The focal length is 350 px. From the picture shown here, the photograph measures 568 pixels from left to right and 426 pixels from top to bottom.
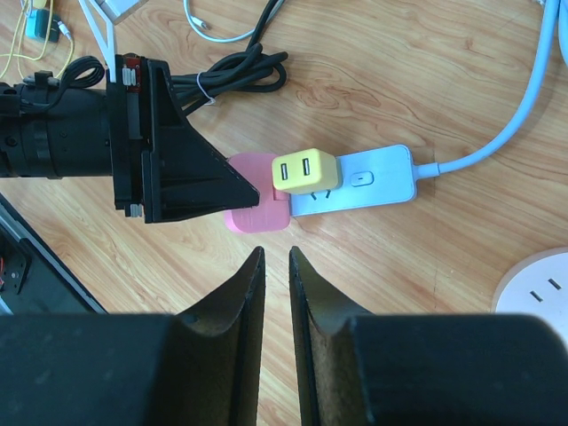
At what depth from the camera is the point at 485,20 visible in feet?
0.84

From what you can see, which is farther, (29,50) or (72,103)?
(29,50)

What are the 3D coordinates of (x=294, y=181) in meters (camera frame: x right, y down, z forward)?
(0.010, -0.022, 0.249)

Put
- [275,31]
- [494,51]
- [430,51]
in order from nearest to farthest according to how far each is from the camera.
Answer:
[494,51]
[430,51]
[275,31]

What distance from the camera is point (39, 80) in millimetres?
200

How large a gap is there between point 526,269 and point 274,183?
177 mm

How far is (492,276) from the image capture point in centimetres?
25.2

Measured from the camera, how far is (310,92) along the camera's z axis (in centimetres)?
32.3

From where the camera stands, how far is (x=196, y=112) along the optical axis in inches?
15.35

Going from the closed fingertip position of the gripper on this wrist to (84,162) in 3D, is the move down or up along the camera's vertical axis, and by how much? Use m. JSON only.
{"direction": "up", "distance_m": 0.050}

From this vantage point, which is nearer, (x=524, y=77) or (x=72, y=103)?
(x=72, y=103)

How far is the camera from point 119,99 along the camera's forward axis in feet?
0.63

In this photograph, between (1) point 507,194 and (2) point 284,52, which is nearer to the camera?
(1) point 507,194

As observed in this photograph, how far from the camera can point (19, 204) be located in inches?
22.75

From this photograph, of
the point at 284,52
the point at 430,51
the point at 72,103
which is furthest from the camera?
the point at 284,52

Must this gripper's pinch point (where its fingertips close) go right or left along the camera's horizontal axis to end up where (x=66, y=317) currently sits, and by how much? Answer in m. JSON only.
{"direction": "left", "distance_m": 0.020}

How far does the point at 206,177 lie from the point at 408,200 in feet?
0.49

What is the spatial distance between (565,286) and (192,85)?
34.8 centimetres

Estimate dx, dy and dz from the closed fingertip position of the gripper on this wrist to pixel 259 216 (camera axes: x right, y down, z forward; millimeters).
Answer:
(-15, -17, 121)

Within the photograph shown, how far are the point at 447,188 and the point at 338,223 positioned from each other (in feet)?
0.31

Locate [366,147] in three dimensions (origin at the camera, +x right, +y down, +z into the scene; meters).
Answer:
(0.075, -0.055, 0.297)

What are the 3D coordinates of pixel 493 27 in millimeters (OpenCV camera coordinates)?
(158, -136, 252)

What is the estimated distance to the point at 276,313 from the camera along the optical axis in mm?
338

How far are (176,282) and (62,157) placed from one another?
23.3cm

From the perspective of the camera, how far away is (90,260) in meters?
0.48

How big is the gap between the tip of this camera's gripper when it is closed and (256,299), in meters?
0.06

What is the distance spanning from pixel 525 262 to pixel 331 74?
8.50 inches
